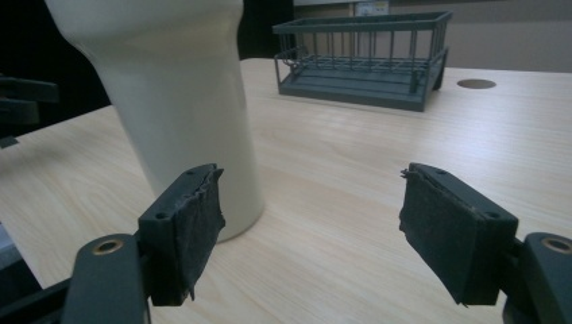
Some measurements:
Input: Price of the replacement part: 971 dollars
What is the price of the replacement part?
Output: 971 dollars
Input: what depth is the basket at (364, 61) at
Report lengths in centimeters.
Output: Around 47.7 centimetres.
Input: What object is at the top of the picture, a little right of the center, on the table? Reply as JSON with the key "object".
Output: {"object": "dark rack-like basket with vertical bars"}
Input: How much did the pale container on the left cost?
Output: The photo doesn't show what it cost, so I can't tell.
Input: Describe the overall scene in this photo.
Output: Two dark gripper fingers reach in over a light wood-grain tabletop. A tall, pale container that narrows toward its base stands on the left, and a dark rack-like basket with vertical bars sits farther back. There is also a round, dark spot on the tabletop near the right edge.
